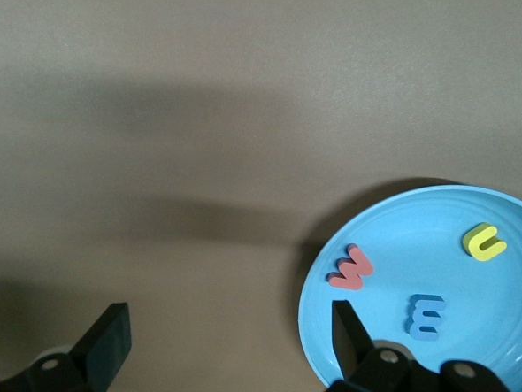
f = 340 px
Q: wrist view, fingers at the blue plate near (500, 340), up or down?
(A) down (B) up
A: A
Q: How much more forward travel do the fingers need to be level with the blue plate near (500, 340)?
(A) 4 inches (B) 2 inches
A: A
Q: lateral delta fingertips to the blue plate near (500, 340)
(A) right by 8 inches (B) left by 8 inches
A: A
